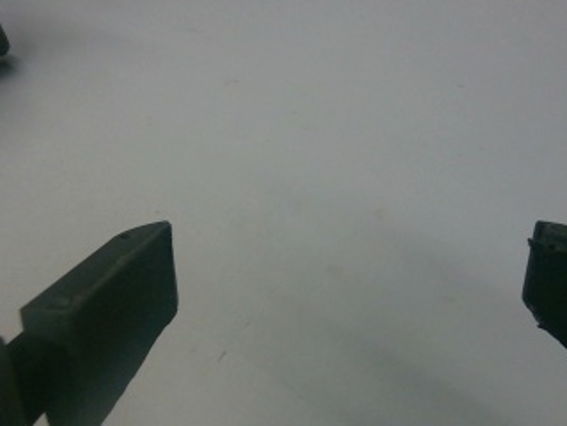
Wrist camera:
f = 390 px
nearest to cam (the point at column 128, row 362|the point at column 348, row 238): point at column 128, row 362
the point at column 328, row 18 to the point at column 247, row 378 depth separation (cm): 13.0
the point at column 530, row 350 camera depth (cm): 16.7
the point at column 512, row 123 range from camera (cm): 23.1
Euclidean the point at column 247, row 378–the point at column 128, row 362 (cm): 11.4
